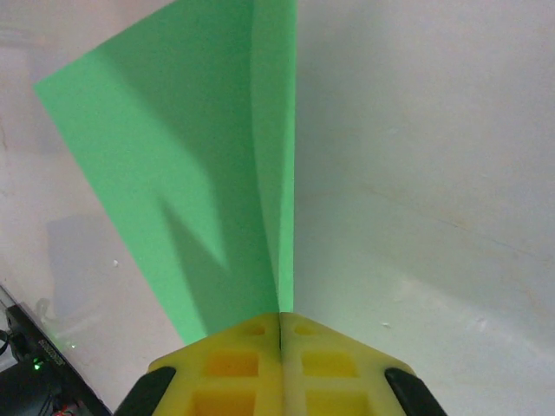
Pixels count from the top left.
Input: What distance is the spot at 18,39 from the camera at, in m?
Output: About 0.22 m
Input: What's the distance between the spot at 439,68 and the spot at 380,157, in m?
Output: About 0.03 m
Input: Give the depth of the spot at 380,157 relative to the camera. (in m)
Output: About 0.10 m
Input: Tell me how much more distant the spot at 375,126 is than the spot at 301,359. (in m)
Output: About 0.03 m
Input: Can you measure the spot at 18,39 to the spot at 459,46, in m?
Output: About 0.26 m
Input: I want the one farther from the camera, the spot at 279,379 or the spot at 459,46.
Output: The spot at 459,46
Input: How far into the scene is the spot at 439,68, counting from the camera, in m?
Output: About 0.09 m
